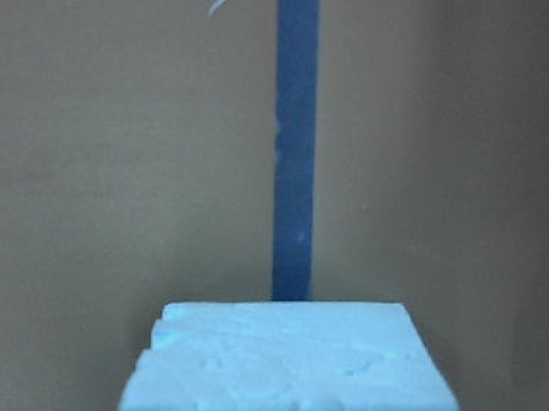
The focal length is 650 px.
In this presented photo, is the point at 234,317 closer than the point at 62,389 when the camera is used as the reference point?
Yes

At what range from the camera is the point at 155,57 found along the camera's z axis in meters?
0.158

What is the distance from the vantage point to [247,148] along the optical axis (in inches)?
6.38

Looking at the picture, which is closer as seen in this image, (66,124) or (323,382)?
(323,382)

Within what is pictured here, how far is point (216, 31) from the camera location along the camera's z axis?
0.157 metres

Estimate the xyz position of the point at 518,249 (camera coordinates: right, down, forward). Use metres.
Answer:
(0.062, 0.011, 0.166)

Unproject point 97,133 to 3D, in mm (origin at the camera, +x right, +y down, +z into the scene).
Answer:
(-43, -18, 161)

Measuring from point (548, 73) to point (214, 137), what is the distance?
0.082 metres

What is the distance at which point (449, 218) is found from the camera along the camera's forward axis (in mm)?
165

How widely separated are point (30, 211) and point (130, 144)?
31 mm

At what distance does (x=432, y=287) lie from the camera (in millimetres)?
168

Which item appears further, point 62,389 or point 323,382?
point 62,389

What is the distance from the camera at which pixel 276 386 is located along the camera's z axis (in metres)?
0.117

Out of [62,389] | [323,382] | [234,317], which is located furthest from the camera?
[62,389]

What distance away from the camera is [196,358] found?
12.9 cm

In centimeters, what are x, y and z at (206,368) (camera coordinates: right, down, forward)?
(-1.3, 3.1, 12.5)

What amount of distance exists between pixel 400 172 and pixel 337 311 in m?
0.038

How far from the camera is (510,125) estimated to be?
0.161m

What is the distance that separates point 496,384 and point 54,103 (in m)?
0.135

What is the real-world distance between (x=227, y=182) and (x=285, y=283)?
0.099ft

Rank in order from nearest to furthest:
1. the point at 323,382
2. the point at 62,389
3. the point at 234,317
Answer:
1. the point at 323,382
2. the point at 234,317
3. the point at 62,389

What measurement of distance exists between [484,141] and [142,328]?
0.099 metres

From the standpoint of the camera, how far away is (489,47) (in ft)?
0.517
